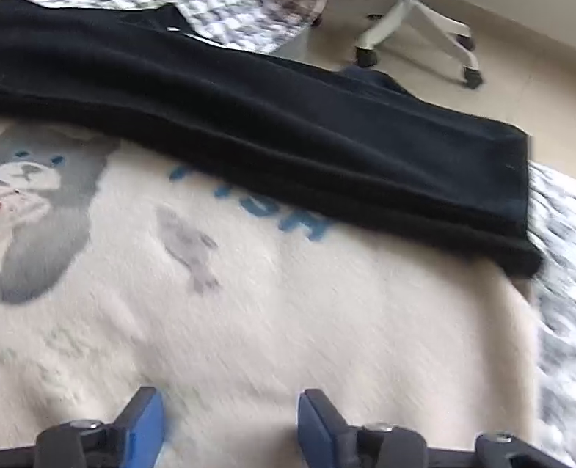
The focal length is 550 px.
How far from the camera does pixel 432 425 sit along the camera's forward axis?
16.8 centimetres

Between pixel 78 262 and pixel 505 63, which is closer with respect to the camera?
pixel 78 262

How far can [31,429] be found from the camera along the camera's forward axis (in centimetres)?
14.6

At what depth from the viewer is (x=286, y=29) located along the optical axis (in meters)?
0.675

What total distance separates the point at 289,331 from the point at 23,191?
138 millimetres

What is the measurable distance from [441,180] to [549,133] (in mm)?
1336

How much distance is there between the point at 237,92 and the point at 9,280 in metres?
0.161

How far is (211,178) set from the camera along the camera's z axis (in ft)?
0.840

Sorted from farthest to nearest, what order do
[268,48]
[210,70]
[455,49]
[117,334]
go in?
1. [455,49]
2. [268,48]
3. [210,70]
4. [117,334]

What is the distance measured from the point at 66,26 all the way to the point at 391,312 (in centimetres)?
28.7

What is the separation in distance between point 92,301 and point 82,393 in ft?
0.131

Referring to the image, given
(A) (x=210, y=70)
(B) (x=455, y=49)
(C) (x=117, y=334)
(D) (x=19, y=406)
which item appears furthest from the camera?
(B) (x=455, y=49)

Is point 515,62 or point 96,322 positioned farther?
point 515,62

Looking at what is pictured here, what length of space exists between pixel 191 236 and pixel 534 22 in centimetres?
213.4

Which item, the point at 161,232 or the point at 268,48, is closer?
the point at 161,232

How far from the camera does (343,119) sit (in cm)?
29.4

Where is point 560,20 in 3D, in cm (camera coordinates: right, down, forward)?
(108.4, -84.3, 183.4)

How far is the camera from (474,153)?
0.286m

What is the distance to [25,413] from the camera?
0.491ft

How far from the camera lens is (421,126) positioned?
30.1cm

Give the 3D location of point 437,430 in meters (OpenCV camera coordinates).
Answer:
(0.050, 0.063, 0.166)

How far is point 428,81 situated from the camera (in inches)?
57.44

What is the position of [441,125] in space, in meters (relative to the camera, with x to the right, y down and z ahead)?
(0.090, -0.064, 0.307)
